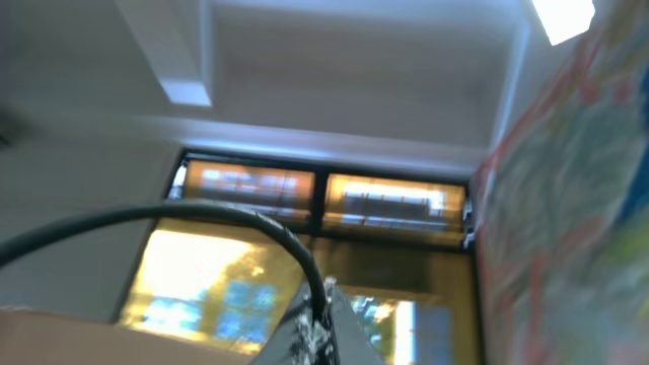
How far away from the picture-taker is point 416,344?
1.872 meters

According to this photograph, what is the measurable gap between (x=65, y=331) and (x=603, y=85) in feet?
6.074

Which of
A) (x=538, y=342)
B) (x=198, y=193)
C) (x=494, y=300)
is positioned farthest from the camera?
(x=198, y=193)

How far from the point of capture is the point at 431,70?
191.5cm

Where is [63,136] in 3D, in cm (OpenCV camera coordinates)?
(-166.1, -29.9, 206.7)

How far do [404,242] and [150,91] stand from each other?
185.8 centimetres

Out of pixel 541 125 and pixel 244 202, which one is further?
pixel 244 202

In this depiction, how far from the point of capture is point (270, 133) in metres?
1.999

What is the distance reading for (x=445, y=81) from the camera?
1974 mm

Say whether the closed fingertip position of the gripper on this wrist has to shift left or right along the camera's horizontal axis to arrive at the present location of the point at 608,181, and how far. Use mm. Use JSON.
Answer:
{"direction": "right", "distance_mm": 1058}

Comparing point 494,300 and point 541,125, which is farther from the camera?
point 494,300

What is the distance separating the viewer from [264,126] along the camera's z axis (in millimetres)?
1952

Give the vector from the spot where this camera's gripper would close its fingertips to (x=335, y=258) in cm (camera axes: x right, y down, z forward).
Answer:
(6.1, 42.8, 195.2)

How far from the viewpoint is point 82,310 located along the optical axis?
162.5 centimetres

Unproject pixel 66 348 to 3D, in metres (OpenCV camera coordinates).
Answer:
(-0.491, 0.313, 0.619)

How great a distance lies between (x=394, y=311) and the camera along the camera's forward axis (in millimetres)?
1939

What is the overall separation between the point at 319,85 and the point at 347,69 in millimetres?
205

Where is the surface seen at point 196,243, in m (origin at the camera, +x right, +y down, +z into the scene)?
(-0.732, 0.342, 1.864)

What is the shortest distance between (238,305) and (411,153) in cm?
135.2

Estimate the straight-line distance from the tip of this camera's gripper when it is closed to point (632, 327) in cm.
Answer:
146.7

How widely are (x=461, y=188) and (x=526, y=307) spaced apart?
0.938 m

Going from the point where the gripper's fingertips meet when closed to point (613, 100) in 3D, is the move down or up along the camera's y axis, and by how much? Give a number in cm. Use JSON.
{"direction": "up", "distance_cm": 34.7}

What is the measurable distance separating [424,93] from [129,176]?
188.2cm

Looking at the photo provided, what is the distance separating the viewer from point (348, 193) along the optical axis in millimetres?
2218

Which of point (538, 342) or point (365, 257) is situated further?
point (365, 257)

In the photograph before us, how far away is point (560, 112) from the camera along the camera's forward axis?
149.7cm

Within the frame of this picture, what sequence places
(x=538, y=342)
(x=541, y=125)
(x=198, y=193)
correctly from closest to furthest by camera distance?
(x=538, y=342) → (x=541, y=125) → (x=198, y=193)
